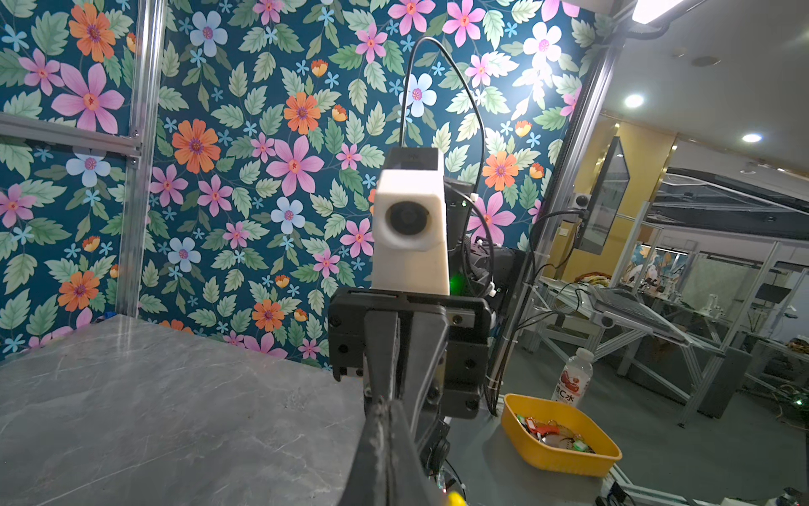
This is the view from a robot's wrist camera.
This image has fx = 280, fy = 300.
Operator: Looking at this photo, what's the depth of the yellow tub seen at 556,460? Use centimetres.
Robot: Somewhere near 60.2 cm.
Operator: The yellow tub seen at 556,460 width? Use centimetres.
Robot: I'd say 26.1 cm.
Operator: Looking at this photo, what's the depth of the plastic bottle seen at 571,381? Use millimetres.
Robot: 794 mm from the camera.
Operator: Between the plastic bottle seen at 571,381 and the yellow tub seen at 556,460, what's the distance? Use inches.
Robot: 10.2 in or so.
